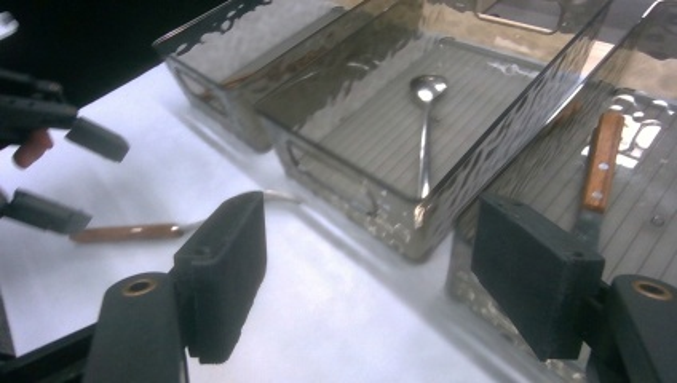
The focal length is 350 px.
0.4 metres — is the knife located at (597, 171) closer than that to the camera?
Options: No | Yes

Yes

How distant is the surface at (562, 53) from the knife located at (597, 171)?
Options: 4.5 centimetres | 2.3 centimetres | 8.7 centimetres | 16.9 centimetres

8.7 centimetres

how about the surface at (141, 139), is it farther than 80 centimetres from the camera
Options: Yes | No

No

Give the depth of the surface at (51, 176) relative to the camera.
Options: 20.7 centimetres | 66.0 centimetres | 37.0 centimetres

37.0 centimetres

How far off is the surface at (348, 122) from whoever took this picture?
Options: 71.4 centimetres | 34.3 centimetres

34.3 centimetres

